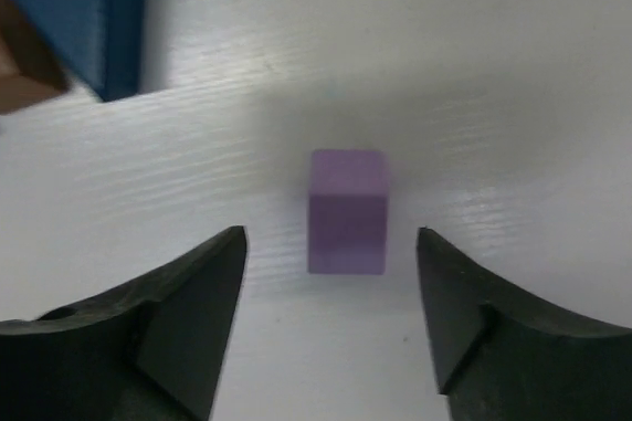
Please identify which of the lavender block near [348, 213] and the blue triangle near [85, 1] is closest to the gripper fingertips. Answer in a sentence.
The closer one is the lavender block.
Determine if the end effector, advanced 3in along its pointing direction, would still be short of the brown-orange block near [23, 75]. True or false?
false
From the wrist camera view, is the brown-orange block near [23, 75] on the gripper's left side? True or false?
true
